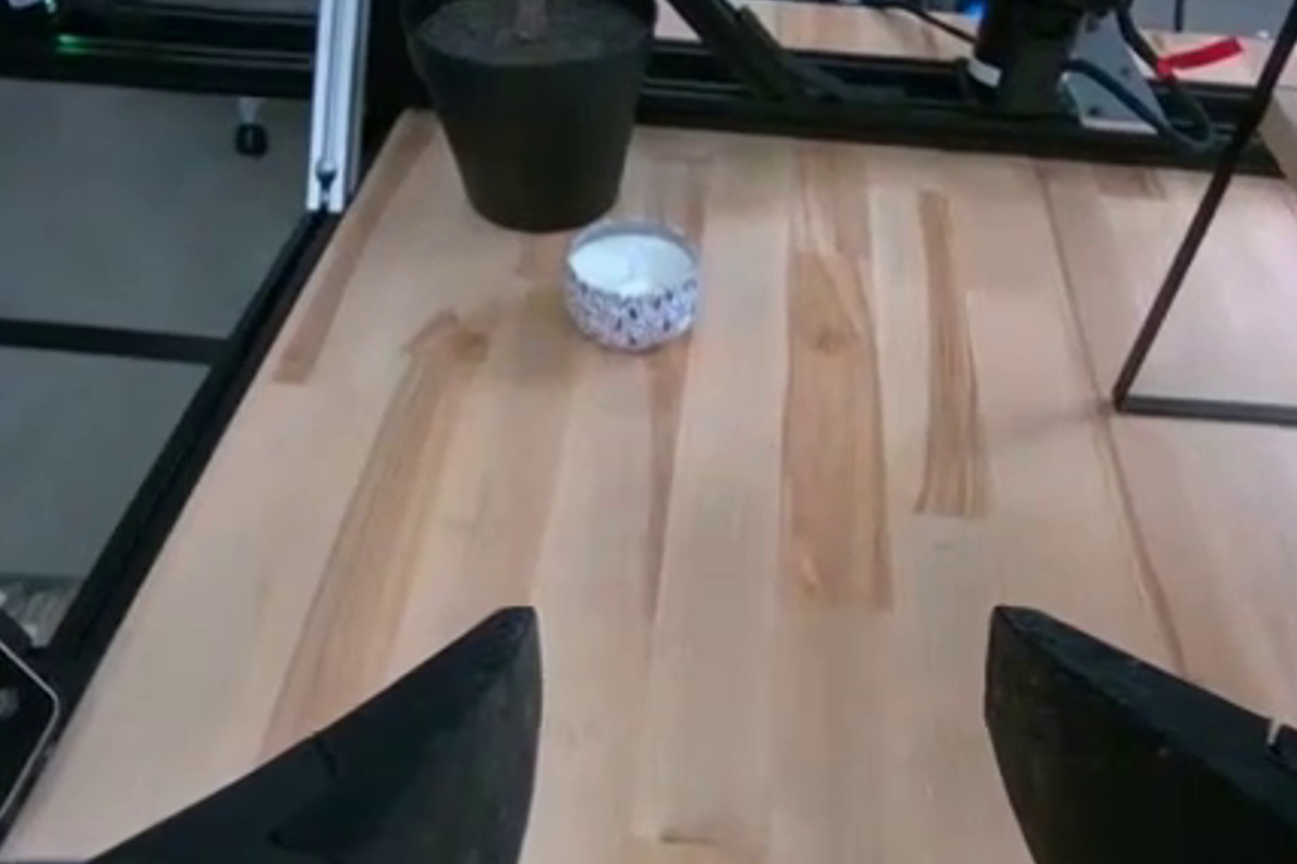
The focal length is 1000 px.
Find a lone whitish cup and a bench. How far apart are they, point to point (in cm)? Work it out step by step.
Lone whitish cup: pixel (631, 280), depth: about 43.1 cm
Bench: pixel (880, 559), depth: about 37.9 cm
Gap across the image: about 15.3 cm
Depth gap = 43.1 - 37.9 = 5.2 cm
Distance = sqrt(gap across the image^2 + depth gap^2) = sqrt(15.3^2 + 5.2^2) = 16.2 cm
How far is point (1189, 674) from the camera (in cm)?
35.1
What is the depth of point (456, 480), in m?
0.396
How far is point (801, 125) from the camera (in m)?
0.572
